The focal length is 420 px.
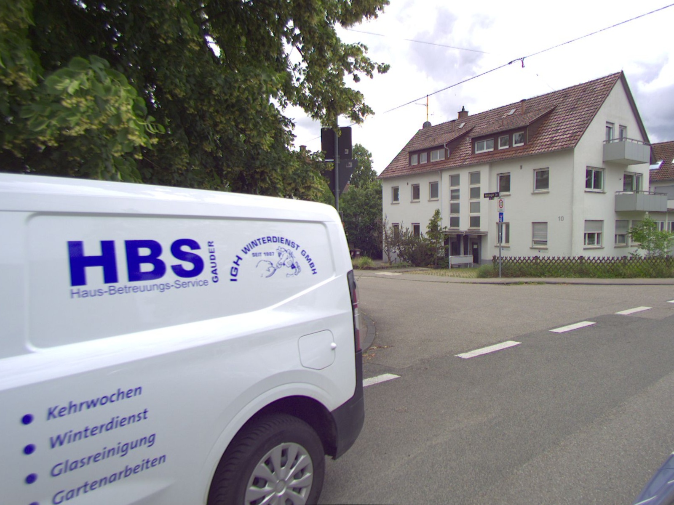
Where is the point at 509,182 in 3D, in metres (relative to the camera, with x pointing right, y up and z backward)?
(11.22, 4.36, -26.75)

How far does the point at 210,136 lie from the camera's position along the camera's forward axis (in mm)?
5121

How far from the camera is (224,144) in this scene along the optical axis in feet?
16.5

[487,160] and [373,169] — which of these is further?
[373,169]

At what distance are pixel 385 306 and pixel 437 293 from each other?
2.82 meters

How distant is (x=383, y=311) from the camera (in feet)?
34.9

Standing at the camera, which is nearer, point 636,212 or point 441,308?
point 441,308

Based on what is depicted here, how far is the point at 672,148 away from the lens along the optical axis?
40210 millimetres

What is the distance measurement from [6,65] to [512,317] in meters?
9.09

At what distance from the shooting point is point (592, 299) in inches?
437

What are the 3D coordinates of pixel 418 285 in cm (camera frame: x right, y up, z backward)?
(319, -124, -1614)

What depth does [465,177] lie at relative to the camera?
28.1 m

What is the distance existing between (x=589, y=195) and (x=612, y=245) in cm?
386

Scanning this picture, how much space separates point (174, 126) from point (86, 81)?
216cm

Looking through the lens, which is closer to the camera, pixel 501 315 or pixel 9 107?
pixel 9 107

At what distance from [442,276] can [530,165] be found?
9737mm

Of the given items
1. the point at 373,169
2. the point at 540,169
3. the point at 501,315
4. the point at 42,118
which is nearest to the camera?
the point at 42,118

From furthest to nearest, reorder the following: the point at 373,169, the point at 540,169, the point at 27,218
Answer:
the point at 373,169, the point at 540,169, the point at 27,218

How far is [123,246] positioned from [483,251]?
2740 cm

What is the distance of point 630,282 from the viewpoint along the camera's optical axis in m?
15.1

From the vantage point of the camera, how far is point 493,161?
86.5ft

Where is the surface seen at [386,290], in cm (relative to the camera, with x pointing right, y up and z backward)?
(176, -131, -1488)

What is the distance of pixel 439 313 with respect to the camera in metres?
9.89
